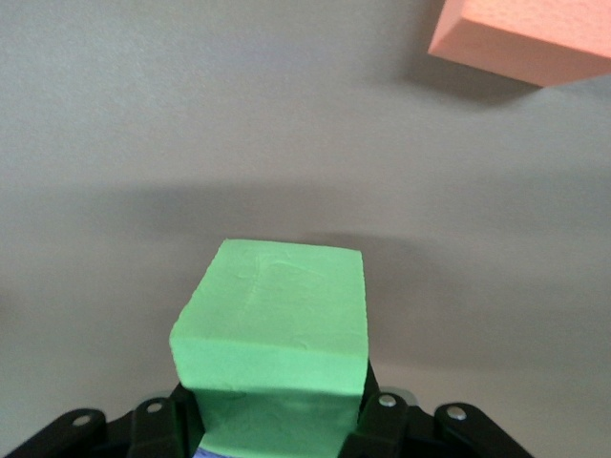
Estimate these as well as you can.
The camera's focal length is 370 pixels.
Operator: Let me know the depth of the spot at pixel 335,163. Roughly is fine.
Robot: 8 in.
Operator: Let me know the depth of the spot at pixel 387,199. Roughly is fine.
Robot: 8 in.
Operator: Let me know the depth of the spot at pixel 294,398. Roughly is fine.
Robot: 5 in.
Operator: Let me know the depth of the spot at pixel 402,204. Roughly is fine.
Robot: 8 in.
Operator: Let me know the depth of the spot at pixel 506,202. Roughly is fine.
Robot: 8 in.
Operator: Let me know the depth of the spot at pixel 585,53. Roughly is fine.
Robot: 5 in.
